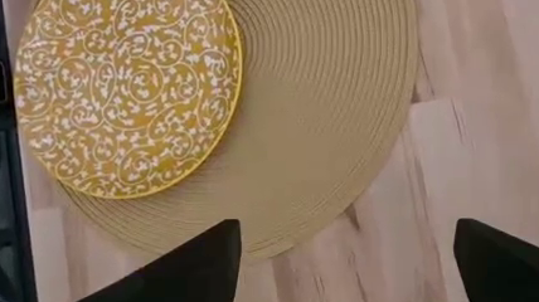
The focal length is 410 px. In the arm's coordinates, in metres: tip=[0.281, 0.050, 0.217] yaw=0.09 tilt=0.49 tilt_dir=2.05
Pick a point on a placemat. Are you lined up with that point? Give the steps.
Placemat: at (331, 98)
Going straight down, the gripper lands at: (378, 213)
Gap right in the picture ≈ -0.037 m
Gap up in the picture ≈ 0.094 m
Picture right, in the arm's axes = (cos(yaw), sin(yaw)) = (cos(0.09), sin(0.09)) = (0.996, 0.090)
Picture up, in the arm's axes = (-sin(yaw), cos(yaw)) = (-0.090, 0.996)
Move = gap right × picture right + gap up × picture up = -0.037 × (0.996, 0.090) + 0.094 × (-0.090, 0.996) = (-0.045, 0.090) m
New position = tip + move = (0.281, 0.050) + (-0.045, 0.090) = (0.236, 0.140) m
Distance to move = √((-0.045)² + 0.090²) = 0.101 m
Lined up (within 0.02 m)? 0.101 ≥ 0.02, so no
